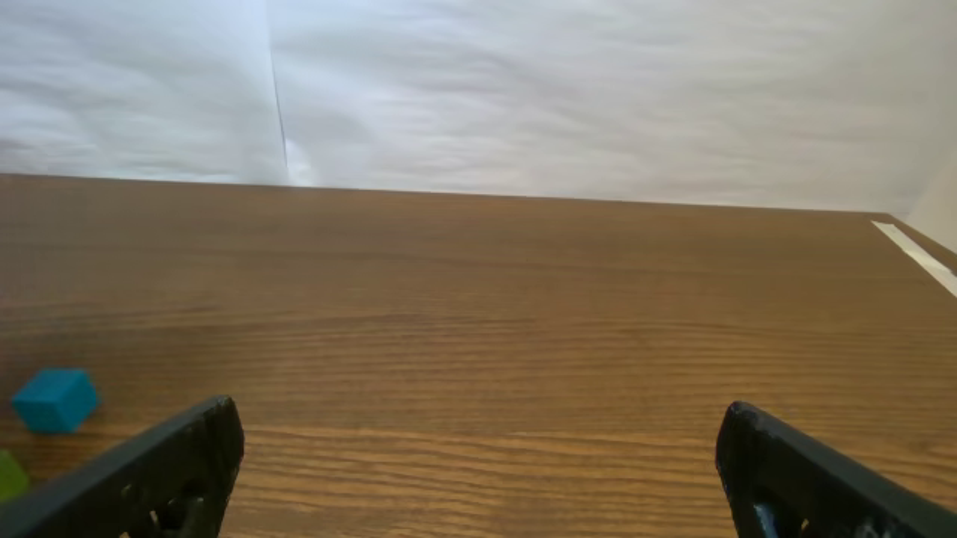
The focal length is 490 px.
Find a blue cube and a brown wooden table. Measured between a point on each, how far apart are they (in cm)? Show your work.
Blue cube: pixel (56, 399), depth ~ 28.9 cm
Brown wooden table: pixel (524, 301), depth ~ 44.4 cm
Offset in the image plane ~ 29.7 cm
Depth offset = 44.4 - 28.9 = 15.5 cm
Total distance = sqrt(offset in the image plane**2 + depth offset**2) = sqrt(29.7**2 + 15.5**2) = 33.5 cm
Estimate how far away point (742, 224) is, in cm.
60.6
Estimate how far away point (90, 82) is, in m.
0.563
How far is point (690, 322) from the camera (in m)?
0.430
